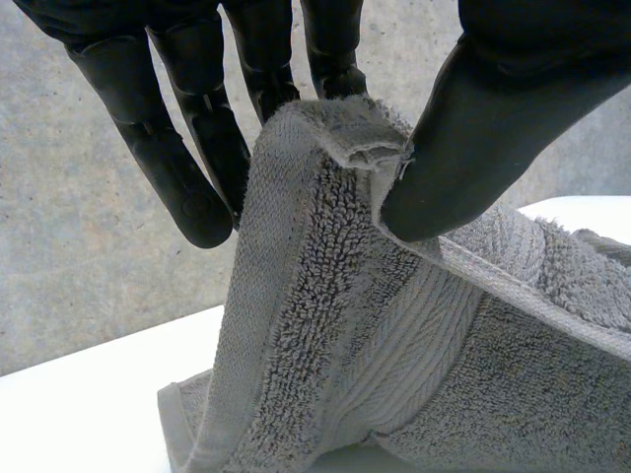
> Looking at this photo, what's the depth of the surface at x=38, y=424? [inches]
~14.8 inches
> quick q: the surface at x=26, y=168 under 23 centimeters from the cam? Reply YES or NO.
NO
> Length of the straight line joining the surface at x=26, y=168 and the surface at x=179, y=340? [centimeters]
~30.0 centimeters
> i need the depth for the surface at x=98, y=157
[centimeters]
~52.9 centimeters
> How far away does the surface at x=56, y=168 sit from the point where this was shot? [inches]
~20.1 inches
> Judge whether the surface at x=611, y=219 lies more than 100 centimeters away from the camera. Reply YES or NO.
NO
